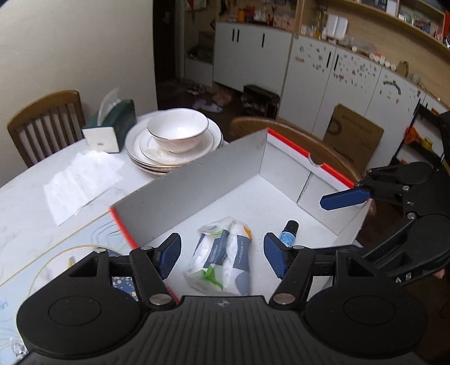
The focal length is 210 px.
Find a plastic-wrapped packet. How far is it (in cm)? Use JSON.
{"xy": [218, 269], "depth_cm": 23.6}
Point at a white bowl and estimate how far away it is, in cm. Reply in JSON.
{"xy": [177, 129], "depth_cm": 41.2}
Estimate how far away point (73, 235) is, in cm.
29.2
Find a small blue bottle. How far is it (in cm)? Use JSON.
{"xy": [288, 235], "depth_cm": 30.1}
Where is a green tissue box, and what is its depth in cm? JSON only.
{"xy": [107, 137], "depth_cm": 41.2}
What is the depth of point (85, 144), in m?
0.458
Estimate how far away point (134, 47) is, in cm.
92.4
